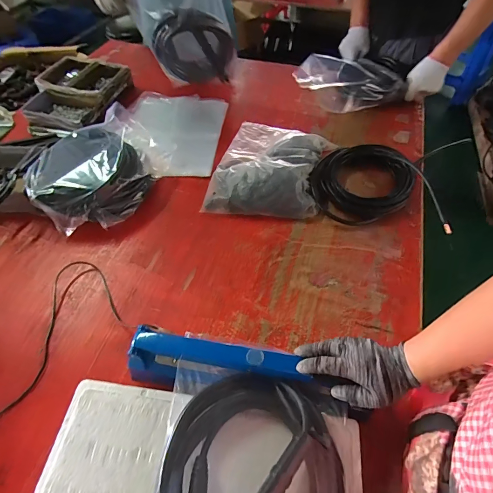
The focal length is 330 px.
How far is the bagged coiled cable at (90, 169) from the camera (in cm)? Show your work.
Endpoints: (32, 204), (145, 130)
Actual size ≈ 32.8 cm
Size in the image = √((145 - 32)² + (204 - 130)²) = 135 px
Distance from the camera = focal length × actual size / size in the image = 330 × 32.8 / 135 = 80.2 cm
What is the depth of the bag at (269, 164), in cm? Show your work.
Endpoints: (206, 191), (318, 210)
Actual size ≈ 29.6 cm
Size in the image = √((318 - 206)² + (210 - 191)²) = 114 px
Distance from the camera = focal length × actual size / size in the image = 330 × 29.6 / 114 = 85.7 cm
